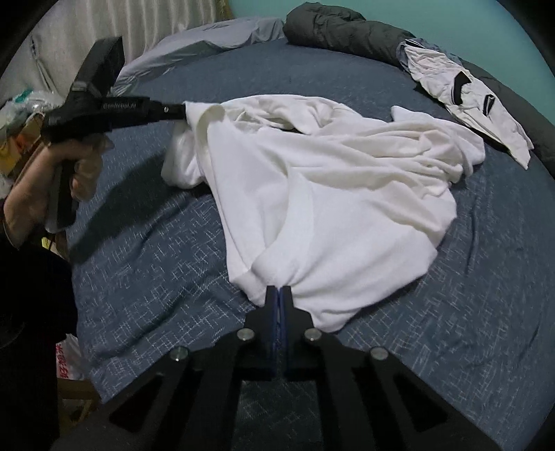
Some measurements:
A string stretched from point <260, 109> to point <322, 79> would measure 238 millimeters.
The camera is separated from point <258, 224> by 166 millimeters.
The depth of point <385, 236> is 147 millimeters.
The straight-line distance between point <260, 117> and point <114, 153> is 300 millimeters.
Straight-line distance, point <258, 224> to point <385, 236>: 99 millimeters.
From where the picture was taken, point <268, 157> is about 197 millimeters away.
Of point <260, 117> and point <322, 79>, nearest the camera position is point <260, 117>.
